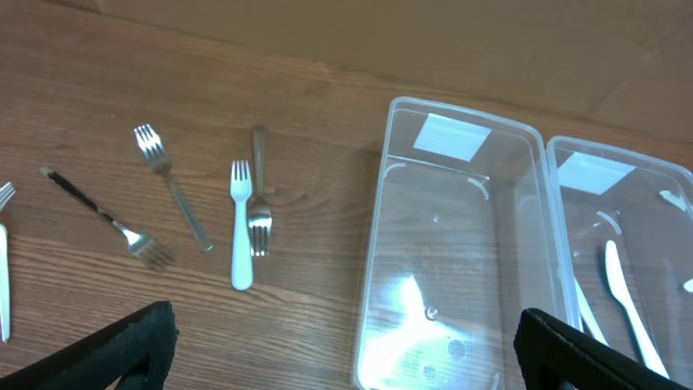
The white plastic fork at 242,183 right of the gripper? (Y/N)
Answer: N
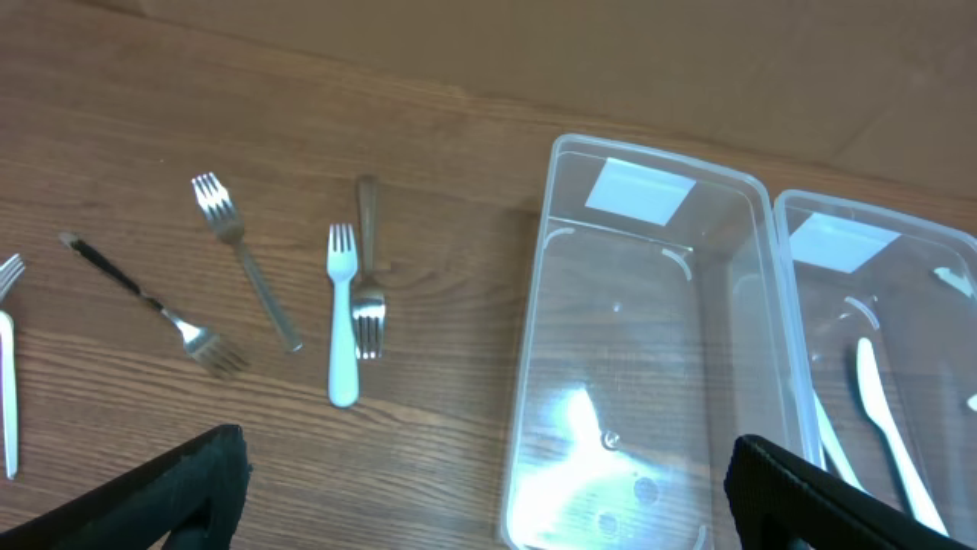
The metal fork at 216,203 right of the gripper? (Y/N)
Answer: N
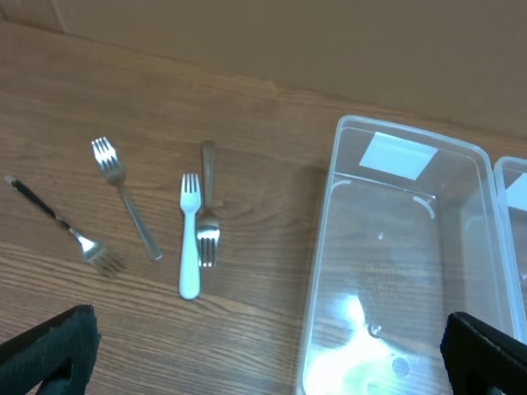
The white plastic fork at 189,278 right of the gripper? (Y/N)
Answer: N
